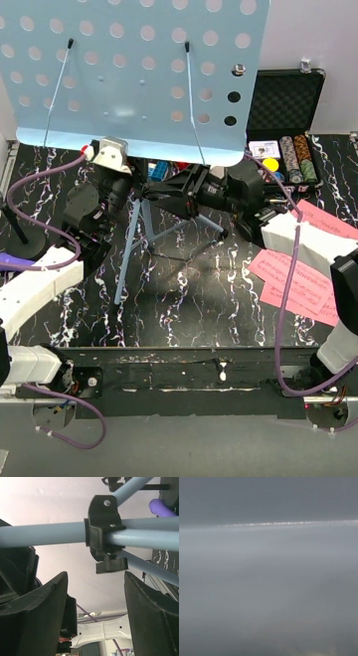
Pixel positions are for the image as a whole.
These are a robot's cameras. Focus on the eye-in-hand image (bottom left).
Distance from the jaw tips to the black leg hub near (104, 531) along the approach axis? Report lengths in centimetres.
=> around 2.0 centimetres
Exercise: find the lateral displacement from the fingertips to the black leg hub near (104, 531). Report lengths in centimetres.
=> 0.7 centimetres right
